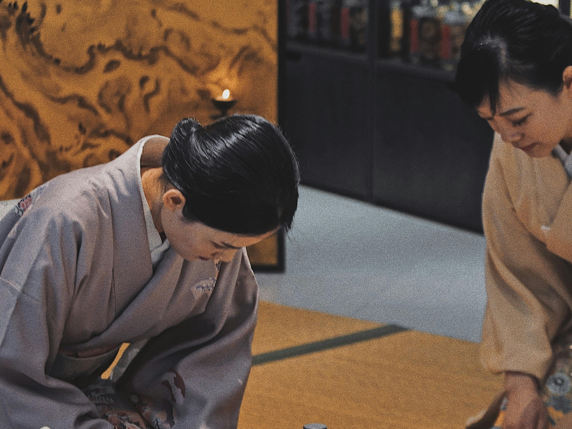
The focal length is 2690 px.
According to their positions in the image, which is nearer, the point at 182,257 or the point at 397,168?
the point at 182,257

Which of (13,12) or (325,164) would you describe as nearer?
(13,12)

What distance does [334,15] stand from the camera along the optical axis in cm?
1231

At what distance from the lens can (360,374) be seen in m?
7.38

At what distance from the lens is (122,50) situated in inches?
360

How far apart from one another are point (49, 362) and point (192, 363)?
389mm

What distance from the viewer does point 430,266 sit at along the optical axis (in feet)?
32.8

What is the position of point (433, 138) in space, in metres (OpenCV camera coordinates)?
(0.62, -0.32, 11.34)

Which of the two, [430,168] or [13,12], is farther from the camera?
[430,168]

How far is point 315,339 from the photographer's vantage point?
8.03 metres

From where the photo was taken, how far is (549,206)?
5970 millimetres

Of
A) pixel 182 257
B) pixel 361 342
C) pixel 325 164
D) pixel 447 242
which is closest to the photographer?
pixel 182 257

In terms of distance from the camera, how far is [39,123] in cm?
897

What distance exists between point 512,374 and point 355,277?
3.56m

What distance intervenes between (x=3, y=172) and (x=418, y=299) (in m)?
1.45

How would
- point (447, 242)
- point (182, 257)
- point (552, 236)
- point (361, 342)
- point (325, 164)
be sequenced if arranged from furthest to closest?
point (325, 164) > point (447, 242) > point (361, 342) > point (552, 236) > point (182, 257)

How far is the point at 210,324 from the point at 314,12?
7.35 meters

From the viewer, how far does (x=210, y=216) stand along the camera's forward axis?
444 cm

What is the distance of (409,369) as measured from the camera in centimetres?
749

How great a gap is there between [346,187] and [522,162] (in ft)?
20.8

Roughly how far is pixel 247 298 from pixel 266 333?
281 cm

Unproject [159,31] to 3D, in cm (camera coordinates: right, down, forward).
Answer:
(-43, -63, 924)

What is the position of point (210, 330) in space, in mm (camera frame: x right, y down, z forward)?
(-146, 226, 5228)
